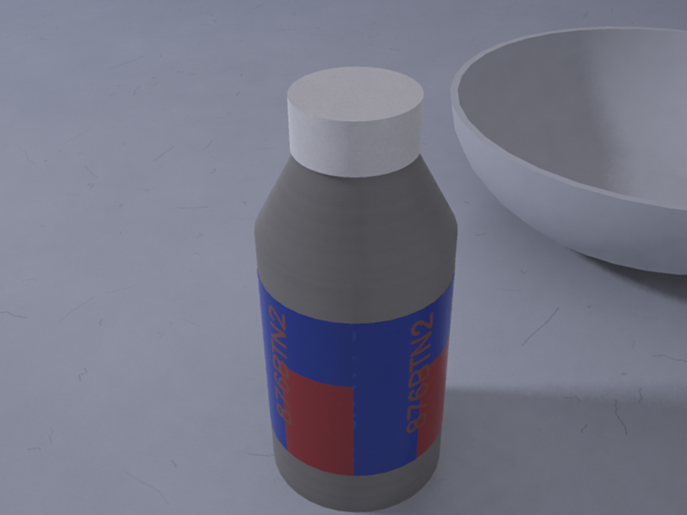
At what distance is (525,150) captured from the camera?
1.212 feet

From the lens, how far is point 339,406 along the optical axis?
7.81 inches

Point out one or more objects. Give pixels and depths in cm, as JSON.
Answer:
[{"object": "bottle", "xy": [356, 292], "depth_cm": 17.8}]

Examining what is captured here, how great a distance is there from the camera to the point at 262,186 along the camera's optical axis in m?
0.370

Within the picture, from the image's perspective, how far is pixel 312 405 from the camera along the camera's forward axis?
0.202 meters

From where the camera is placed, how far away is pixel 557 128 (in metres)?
0.383

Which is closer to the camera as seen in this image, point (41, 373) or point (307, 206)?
point (307, 206)

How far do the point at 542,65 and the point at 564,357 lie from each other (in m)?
0.169

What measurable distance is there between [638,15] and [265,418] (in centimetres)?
44.3

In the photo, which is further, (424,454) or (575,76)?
(575,76)

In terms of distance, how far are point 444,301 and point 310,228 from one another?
39 millimetres

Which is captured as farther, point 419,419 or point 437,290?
point 419,419

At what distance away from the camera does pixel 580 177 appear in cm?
36.5

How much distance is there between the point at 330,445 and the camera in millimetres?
207

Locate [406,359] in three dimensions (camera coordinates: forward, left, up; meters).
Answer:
(0.193, -0.015, -0.024)

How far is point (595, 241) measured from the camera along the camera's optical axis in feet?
0.904

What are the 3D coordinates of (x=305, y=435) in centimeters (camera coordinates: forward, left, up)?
(20.9, 1.0, -4.6)
